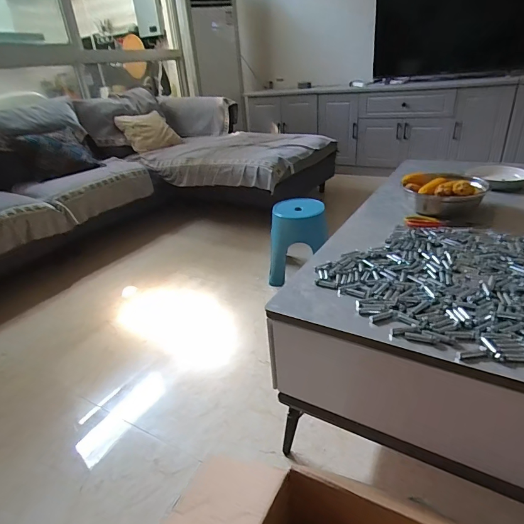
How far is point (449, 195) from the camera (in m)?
1.10
